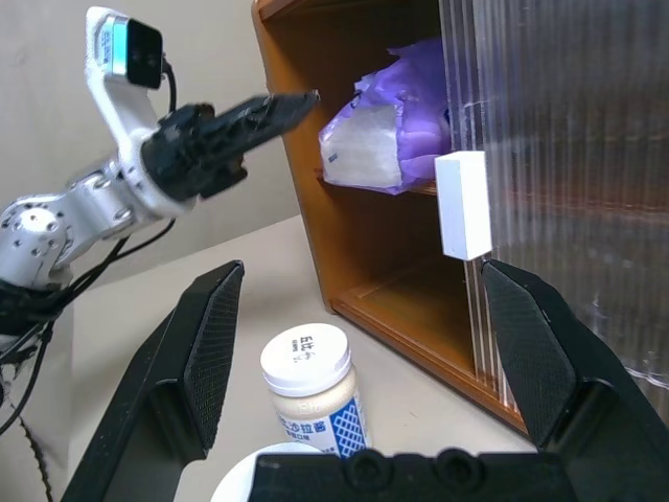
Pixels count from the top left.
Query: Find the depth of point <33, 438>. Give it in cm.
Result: 91.4 cm
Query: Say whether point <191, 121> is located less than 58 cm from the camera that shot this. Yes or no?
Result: yes
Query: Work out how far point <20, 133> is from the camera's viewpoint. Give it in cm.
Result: 81.8 cm
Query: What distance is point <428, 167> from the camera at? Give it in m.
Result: 0.269 m
